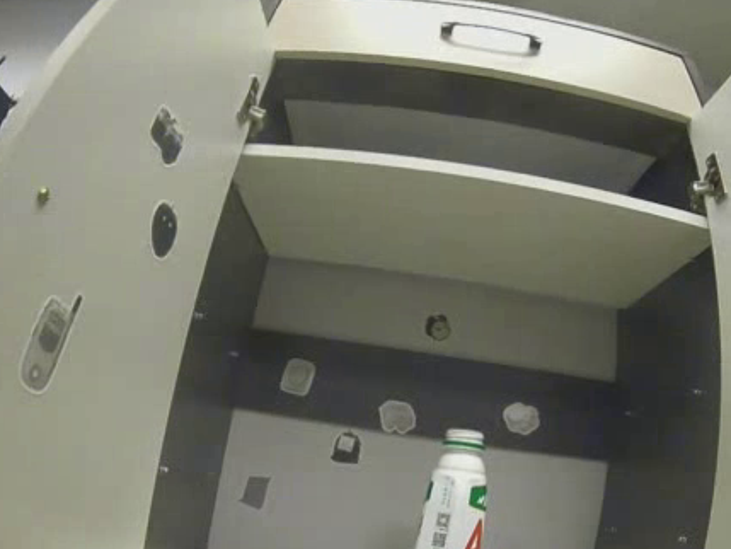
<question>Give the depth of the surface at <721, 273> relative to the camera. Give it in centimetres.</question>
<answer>43.1 centimeters.</answer>
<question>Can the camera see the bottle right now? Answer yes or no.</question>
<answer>Yes.</answer>
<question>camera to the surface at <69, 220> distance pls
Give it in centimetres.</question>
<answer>24.6 centimeters.</answer>
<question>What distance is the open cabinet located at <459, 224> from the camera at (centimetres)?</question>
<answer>57.2 centimeters.</answer>
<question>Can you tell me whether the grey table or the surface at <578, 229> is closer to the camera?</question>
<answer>Not visible.</answer>
